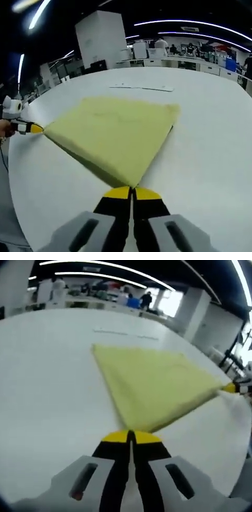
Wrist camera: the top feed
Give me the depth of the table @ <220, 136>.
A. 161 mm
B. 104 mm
A

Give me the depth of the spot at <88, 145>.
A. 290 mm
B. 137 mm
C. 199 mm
C

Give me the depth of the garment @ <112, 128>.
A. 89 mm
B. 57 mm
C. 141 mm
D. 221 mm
D

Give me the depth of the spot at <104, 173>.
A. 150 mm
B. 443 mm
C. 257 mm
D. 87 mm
A

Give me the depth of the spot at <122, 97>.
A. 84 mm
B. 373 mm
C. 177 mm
B

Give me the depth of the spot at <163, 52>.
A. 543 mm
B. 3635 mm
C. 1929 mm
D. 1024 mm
C

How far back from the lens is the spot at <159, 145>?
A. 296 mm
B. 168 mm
B

